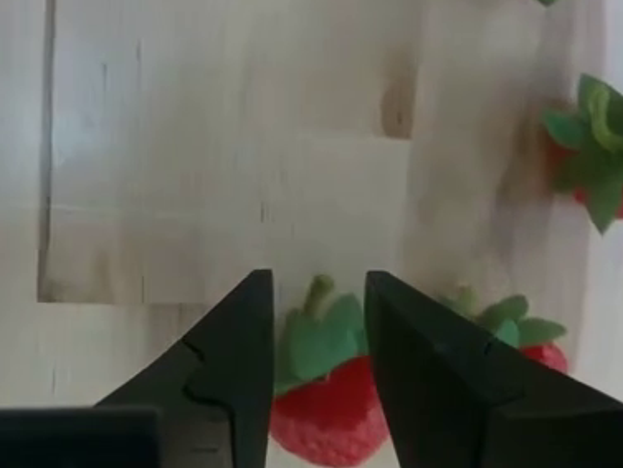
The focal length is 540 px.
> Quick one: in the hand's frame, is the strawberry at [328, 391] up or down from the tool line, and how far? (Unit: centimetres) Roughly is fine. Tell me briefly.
Should be 2 cm down.
